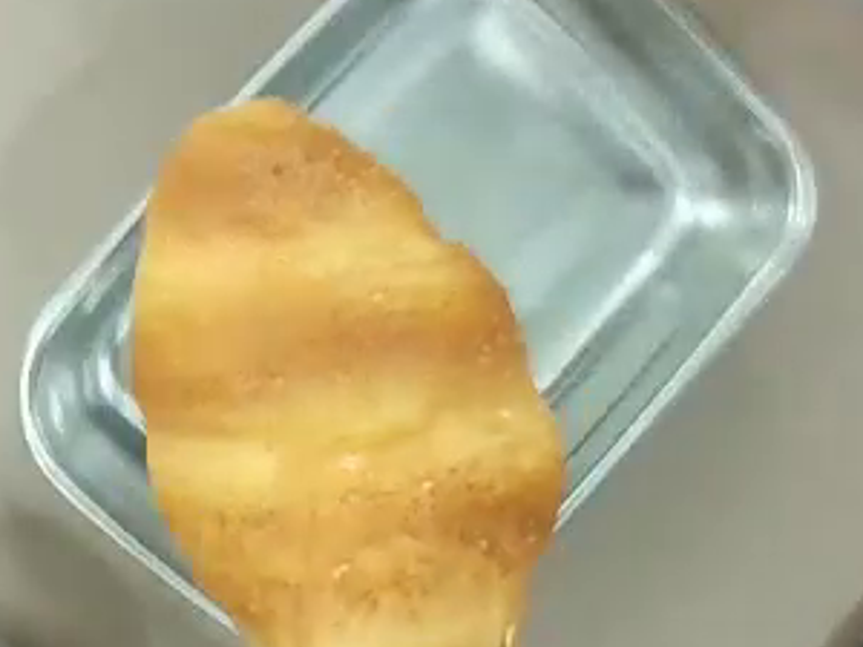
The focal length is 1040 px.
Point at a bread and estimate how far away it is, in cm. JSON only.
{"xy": [340, 412], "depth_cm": 10.8}
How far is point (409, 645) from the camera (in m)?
0.107
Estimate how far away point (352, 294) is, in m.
0.109
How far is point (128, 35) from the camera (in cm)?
27.7
